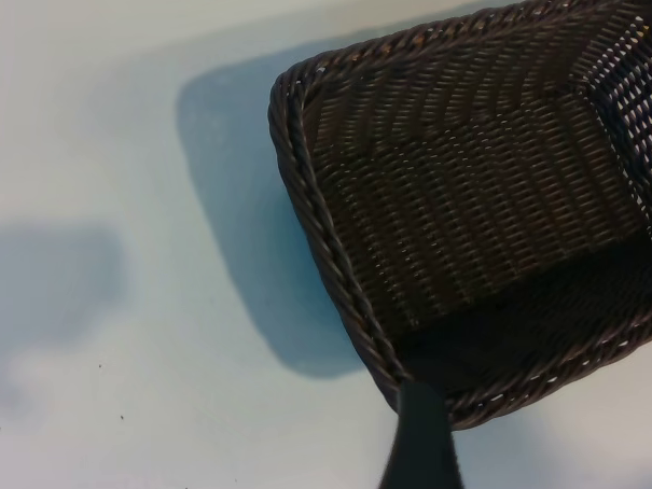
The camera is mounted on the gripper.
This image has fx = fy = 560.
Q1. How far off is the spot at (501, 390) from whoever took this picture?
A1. The spot at (501, 390) sits about 28 centimeters away.

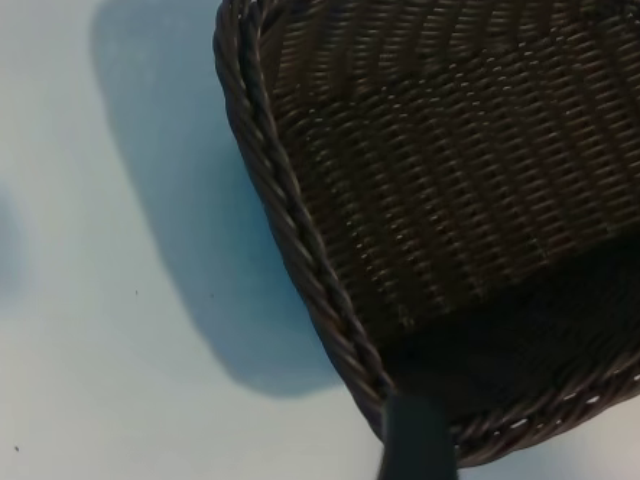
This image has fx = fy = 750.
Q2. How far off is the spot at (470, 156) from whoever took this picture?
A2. The spot at (470, 156) sits about 40 centimeters away.

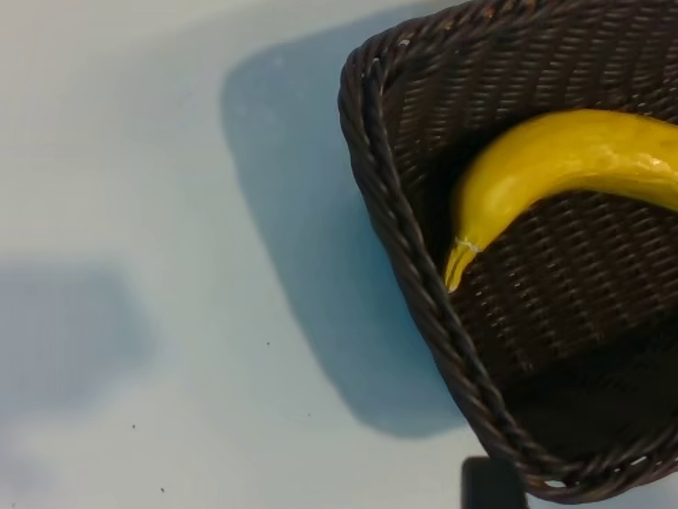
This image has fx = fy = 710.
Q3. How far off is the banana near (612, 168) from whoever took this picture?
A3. The banana near (612, 168) sits about 35 centimeters away.

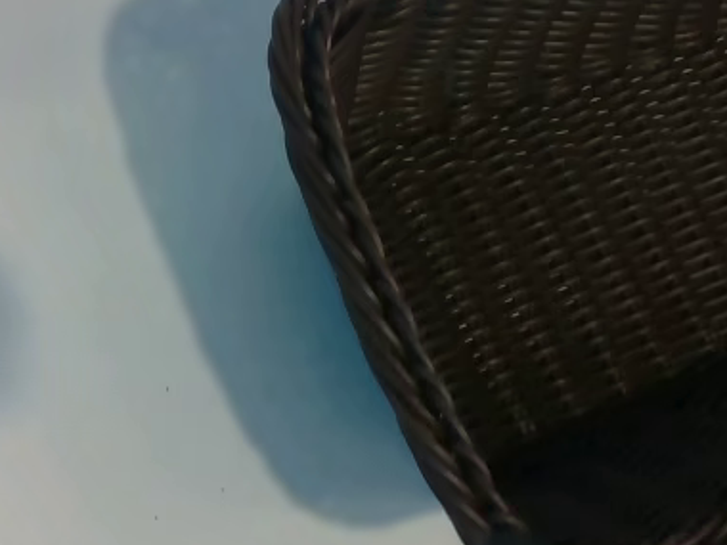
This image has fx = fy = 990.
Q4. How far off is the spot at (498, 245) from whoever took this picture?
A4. The spot at (498, 245) sits about 38 centimeters away.

